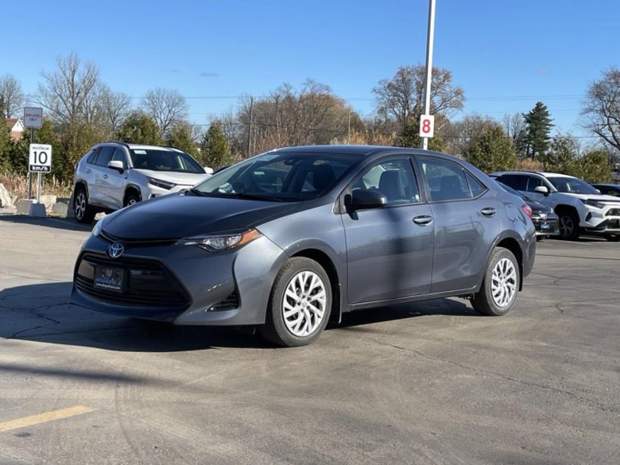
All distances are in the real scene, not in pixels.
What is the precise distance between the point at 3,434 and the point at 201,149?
30.4 metres

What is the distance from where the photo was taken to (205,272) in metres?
5.30

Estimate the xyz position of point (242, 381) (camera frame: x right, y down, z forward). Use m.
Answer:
(-0.45, 1.00, 4.95)

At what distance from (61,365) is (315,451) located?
2.23m

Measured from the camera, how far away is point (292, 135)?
39469 millimetres

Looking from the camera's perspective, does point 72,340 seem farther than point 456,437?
Yes

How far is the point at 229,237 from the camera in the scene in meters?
5.42

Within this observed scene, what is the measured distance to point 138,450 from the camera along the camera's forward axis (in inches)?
146

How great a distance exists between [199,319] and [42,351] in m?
1.23

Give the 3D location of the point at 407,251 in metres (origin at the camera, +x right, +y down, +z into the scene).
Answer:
(0.86, 0.17, 6.50)

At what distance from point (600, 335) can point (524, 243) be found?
135 cm

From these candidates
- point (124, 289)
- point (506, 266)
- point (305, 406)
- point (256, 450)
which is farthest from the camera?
point (506, 266)

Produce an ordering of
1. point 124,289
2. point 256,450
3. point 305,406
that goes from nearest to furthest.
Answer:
point 256,450, point 305,406, point 124,289

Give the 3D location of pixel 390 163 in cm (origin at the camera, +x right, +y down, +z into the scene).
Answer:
(74, -63, 677)

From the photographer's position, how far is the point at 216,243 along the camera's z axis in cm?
539

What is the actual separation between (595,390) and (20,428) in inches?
147

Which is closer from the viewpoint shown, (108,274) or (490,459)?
(490,459)

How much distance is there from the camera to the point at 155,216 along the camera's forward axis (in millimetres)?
5777

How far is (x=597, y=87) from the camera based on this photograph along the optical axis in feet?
225

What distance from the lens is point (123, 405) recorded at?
14.4 ft

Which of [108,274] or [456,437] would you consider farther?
[108,274]

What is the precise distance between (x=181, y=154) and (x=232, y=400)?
1171 cm

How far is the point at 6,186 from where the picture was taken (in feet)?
86.5
